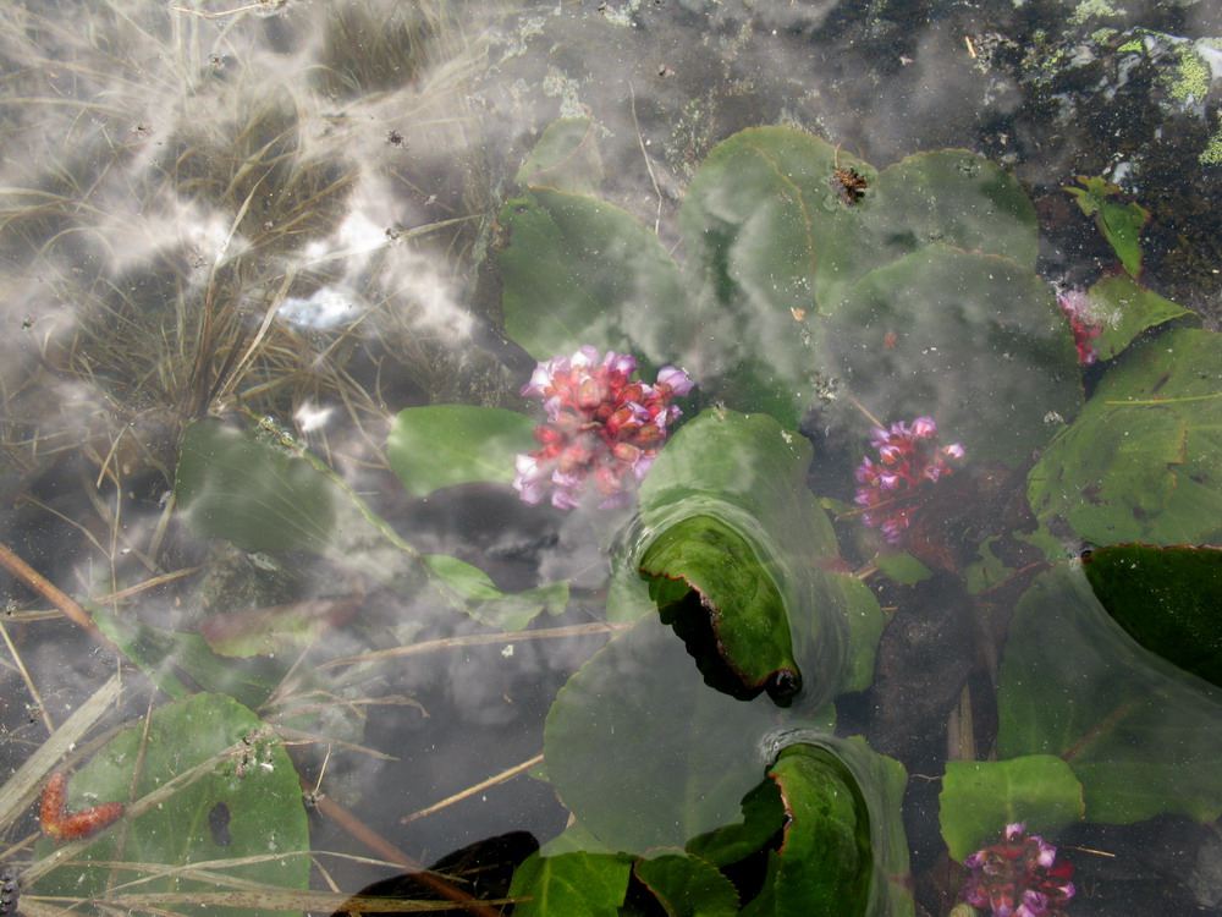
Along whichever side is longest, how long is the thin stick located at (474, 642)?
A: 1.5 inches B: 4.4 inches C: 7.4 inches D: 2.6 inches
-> C
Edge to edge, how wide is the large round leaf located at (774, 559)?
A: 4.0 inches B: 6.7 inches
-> B
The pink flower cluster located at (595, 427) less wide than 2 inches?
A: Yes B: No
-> B
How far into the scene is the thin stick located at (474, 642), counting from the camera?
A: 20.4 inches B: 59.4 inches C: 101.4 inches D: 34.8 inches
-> A
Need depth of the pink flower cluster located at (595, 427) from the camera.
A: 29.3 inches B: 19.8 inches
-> B
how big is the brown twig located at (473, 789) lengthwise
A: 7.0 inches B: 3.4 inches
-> B
